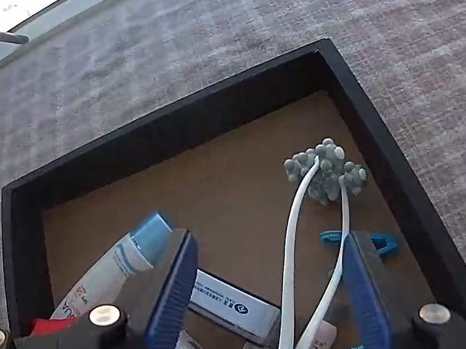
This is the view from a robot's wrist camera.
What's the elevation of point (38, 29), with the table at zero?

0.7 in.

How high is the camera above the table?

10.9 in.

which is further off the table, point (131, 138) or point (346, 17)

Point (131, 138).

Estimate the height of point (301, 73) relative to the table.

1.1 in.

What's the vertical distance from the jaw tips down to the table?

5.9 in.

